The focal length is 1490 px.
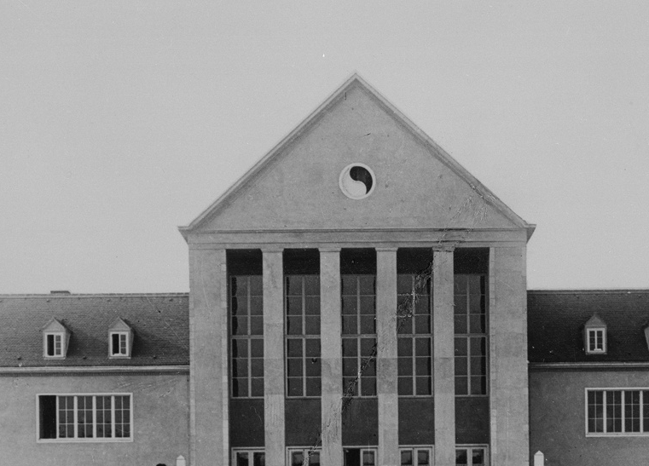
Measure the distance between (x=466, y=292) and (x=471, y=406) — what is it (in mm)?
3670

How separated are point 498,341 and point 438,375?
2166 mm

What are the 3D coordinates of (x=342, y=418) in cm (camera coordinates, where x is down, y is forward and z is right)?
(584, 4661, 57)

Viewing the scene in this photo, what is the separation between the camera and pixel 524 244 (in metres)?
46.8

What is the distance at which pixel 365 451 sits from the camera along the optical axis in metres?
46.8

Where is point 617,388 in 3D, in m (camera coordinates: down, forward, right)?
(5.19, 48.91, 9.75)

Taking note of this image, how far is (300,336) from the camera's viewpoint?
47.2 metres

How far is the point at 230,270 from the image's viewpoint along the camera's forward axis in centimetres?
4789

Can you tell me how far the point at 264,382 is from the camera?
46.6m

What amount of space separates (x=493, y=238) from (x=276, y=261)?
6844mm

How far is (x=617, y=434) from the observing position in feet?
159

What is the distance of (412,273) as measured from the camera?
47441 millimetres

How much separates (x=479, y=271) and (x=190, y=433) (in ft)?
34.7

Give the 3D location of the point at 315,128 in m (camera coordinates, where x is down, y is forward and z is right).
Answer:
(-3.31, 47.04, -0.26)

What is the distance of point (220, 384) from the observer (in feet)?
152

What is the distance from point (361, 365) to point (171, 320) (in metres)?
8.06

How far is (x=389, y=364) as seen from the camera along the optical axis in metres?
46.4

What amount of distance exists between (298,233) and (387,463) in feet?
25.4
